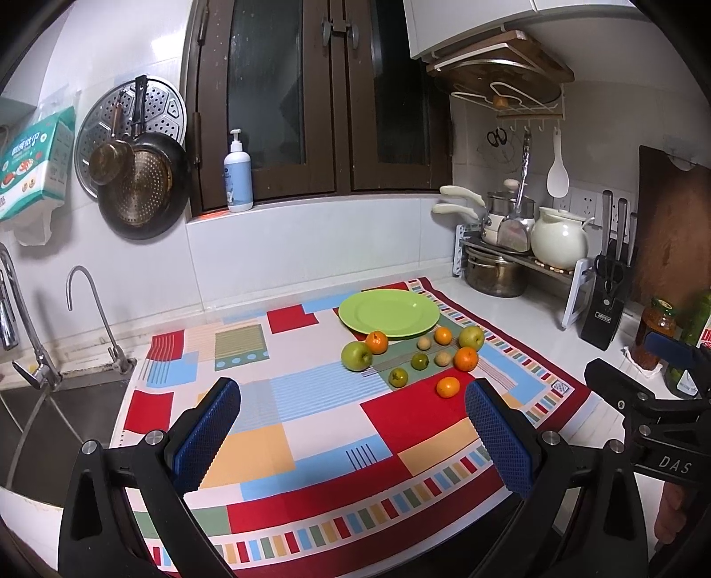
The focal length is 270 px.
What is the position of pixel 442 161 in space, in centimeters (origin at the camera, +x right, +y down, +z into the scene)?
(28.5, -44.3, 75.1)

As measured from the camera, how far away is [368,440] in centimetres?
31.3

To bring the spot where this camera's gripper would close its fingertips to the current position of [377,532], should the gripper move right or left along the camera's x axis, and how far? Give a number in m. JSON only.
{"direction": "right", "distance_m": 0.025}

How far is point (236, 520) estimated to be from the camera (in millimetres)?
201

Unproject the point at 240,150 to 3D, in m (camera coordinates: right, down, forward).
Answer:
(-0.242, -0.326, 0.492)

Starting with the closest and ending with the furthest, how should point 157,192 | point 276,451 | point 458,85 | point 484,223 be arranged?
point 276,451 < point 157,192 < point 458,85 < point 484,223

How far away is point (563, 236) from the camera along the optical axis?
1.487ft

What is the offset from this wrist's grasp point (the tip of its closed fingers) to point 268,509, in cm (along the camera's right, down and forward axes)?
(-9.0, 18.8, 9.0)

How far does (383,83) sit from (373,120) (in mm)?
134

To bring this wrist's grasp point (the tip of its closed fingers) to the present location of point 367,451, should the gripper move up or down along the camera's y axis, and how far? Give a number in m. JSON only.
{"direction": "down", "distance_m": 0.148}

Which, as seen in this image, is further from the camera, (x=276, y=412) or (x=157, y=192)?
(x=157, y=192)

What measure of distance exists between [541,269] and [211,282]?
0.758 m

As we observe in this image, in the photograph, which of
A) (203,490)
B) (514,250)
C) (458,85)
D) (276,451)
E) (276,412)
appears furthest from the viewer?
(514,250)

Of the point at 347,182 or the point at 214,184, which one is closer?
the point at 214,184

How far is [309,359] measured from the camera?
47.6 cm

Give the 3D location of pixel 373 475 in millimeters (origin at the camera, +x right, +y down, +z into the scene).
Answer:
(24, 198, 265)

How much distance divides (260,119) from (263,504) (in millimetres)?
735

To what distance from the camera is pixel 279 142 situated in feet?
1.861

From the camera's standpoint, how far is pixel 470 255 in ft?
2.339

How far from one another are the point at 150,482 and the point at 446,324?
579 millimetres

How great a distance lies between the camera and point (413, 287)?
2.364 ft

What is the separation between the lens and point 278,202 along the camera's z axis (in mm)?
599

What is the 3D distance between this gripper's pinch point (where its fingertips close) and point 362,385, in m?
0.295

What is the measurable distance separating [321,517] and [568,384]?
434 mm

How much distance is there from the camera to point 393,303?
2.141 ft

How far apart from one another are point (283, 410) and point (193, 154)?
56.6 centimetres
